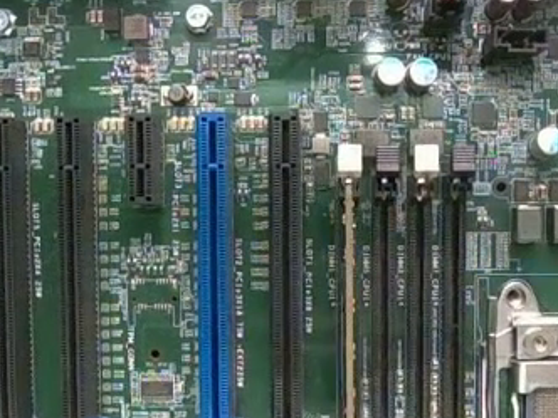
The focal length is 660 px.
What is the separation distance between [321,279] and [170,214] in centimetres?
4.9

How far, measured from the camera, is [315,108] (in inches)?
7.76

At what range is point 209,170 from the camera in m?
0.19

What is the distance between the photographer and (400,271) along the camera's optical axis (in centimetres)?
19.3

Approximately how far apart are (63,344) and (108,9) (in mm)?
100

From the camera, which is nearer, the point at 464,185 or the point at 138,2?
the point at 464,185

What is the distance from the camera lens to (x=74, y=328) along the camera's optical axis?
0.20 metres

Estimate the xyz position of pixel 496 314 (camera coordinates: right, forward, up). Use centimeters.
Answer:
(6.4, 18.9, -3.1)

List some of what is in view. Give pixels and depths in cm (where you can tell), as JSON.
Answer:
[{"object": "motherboard", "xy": [121, 47], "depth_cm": 20.2}, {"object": "ram", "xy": [350, 333]}]

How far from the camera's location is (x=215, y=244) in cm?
19.1

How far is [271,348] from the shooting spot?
0.20 meters

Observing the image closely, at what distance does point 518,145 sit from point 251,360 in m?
0.10

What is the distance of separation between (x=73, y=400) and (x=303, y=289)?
7.5 cm

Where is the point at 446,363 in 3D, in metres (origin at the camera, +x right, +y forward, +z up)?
(0.049, 0.191, -0.046)

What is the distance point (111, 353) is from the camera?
0.20m

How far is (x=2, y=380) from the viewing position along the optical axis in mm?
196

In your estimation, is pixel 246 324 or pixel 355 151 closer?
pixel 355 151

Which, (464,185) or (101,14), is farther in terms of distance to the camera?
(101,14)
